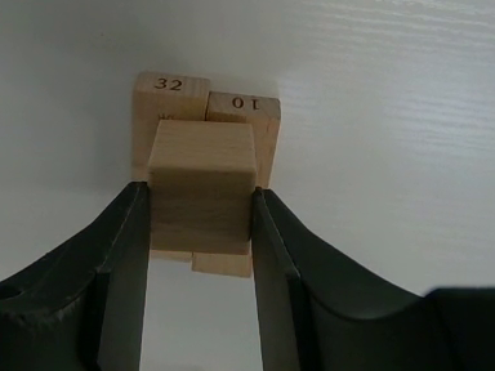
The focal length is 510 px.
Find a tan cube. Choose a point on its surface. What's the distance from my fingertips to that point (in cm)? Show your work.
Where the fingertips would meet: at (198, 195), depth ≈ 14.9 cm
Tan cube: at (203, 161), depth ≈ 13.9 cm
Ahead = object depth − fingertip depth = 13.9 − 14.9 = -1.0 cm
Right of the fingertips ≈ 0.1 cm
Down from the fingertips ≈ -1.1 cm
Distance = √(ahead² + right² + down²) = √((-1.0)² + 0.1² + (-1.1)²) = 1.5 cm
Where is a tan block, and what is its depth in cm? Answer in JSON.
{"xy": [259, 112], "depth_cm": 16.8}
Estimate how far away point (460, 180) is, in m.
0.19
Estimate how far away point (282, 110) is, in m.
0.18
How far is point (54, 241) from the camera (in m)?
0.22
